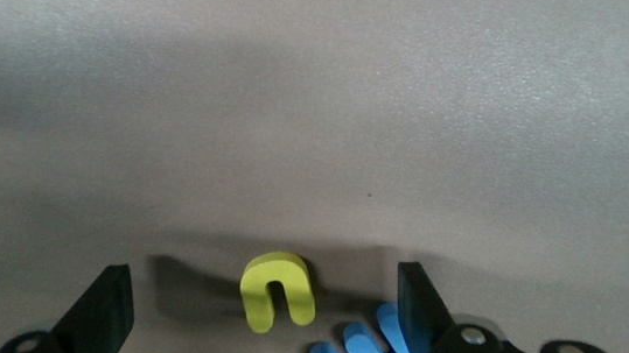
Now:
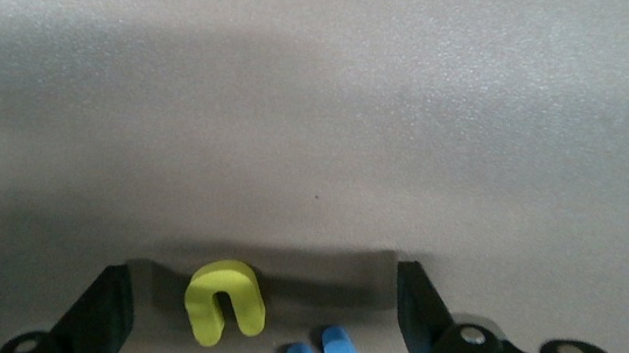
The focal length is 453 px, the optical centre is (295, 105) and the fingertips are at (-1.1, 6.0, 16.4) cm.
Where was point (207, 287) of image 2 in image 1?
[262, 276]
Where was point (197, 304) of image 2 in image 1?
[252, 292]
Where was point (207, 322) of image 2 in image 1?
[260, 309]
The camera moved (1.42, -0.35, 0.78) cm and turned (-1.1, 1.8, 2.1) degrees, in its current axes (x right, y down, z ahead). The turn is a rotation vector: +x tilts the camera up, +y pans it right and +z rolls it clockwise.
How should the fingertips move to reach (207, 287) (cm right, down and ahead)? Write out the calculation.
Same point in image 1: (262, 276)
Lens distortion: small
Without the rotation = (262, 276) rotated by (1.1, -1.8, -2.1) degrees = (254, 268)
Shift in x = 254 - 207 = 47 px
Pixels from centre = 254 - 295 = -41 px
Depth = (focal length * move right - pixels from centre * move ahead) / shift = (453 * 1.42 - (-41) * 0.78) / 47 = (643.26 - (-31.98)) / 47 = 675.24 / 47 = 14.4 cm
Right of the camera = (x - centre x) * depth / focal length = (207 - 295) * 14.4 / 453 = -2.8 cm
Down from the camera = (y - centre y) * depth / focal length = (287 - 105) * 14.4 / 453 = 5.8 cm
From the fingertips = (right, down, depth) - fingertips = (-2.8, 5.8, 14.4) - (-1.1, 6.0, 16.4) = (-1.7, -0.2, -2.0) cm
Between the fingers? yes
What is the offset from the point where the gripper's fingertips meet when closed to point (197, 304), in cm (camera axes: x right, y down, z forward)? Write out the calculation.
Same point in image 1: (252, 292)
Lens distortion: small
Without the rotation = (252, 292) rotated by (1.1, -1.8, -2.1) degrees = (245, 284)
Shift in x = 245 - 197 = 48 px
Pixels from centre = 245 - 295 = -50 px
Depth = (focal length * move right - pixels from centre * move ahead) / shift = (453 * 1.42 - (-50) * 0.78) / 48 = (643.26 - (-39)) / 48 = 682.26 / 48 = 14.2 cm
Right of the camera = (x - centre x) * depth / focal length = (197 - 295) * 14.2 / 453 = -3.1 cm
Down from the camera = (y - centre y) * depth / focal length = (304 - 105) * 14.2 / 453 = 6.2 cm
From the fingertips = (right, down, depth) - fingertips = (-3.1, 6.2, 14.2) - (-1.1, 6.0, 16.4) = (-2.0, 0.2, -2.2) cm
Between the fingers? maybe
